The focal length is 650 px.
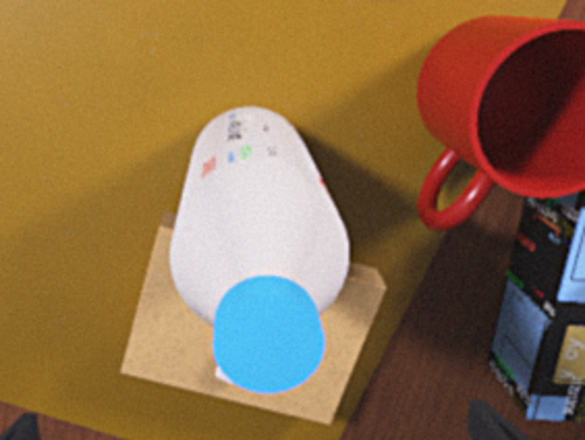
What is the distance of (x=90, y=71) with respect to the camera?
33.7 cm

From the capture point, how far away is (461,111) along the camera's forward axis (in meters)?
0.289

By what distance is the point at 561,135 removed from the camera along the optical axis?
1.103 ft

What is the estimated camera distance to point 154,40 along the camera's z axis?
1.099ft

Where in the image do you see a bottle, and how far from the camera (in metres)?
[260,245], 0.196 metres

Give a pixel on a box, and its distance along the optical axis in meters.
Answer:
(189, 341), 0.364 meters

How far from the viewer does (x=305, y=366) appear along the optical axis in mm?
176

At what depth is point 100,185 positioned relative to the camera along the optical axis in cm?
35.7

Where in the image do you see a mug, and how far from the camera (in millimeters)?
(527, 108), 361 millimeters
